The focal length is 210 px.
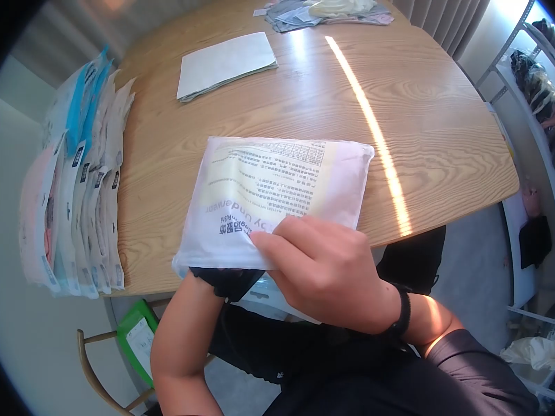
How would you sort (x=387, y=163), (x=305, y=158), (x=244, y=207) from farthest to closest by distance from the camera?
(x=387, y=163) → (x=305, y=158) → (x=244, y=207)

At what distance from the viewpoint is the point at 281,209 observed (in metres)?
0.23

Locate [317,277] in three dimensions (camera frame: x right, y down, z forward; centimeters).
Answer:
(2.6, 4.6, 13.6)

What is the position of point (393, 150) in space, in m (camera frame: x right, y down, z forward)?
(0.201, -0.103, 0.324)

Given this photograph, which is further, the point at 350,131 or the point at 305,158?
the point at 350,131

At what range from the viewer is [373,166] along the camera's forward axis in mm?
324

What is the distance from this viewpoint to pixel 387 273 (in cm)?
65.5

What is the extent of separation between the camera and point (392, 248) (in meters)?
0.64

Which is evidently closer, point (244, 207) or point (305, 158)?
point (244, 207)

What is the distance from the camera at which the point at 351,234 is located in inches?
6.37

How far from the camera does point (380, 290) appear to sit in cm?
16.4

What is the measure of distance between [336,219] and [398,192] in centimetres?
14.8

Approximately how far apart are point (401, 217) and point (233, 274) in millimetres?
266

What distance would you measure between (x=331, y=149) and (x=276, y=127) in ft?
0.46

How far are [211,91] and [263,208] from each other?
1.188 feet

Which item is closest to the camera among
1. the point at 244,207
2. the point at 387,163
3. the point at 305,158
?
the point at 244,207

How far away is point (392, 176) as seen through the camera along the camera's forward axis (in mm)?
316

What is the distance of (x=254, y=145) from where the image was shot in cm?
27.4

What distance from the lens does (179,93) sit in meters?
0.43

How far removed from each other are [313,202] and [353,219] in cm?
6.4

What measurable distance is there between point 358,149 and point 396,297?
0.21m

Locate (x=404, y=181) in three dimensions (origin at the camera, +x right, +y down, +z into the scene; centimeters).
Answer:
(21.1, -4.6, 31.1)
